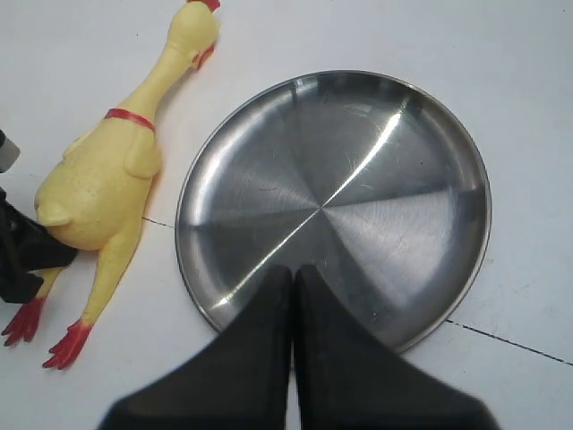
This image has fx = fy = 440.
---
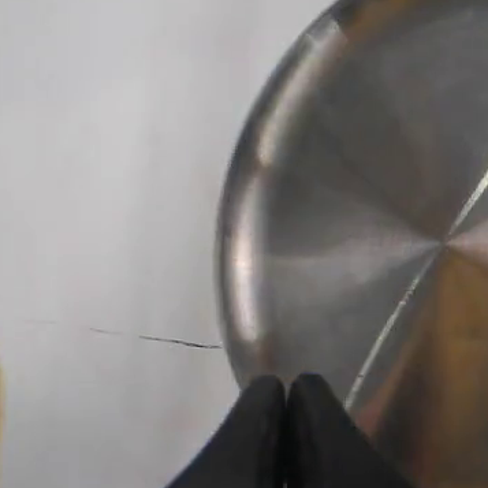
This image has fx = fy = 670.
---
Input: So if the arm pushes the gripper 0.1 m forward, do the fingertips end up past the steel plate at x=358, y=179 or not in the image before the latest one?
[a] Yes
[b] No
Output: b
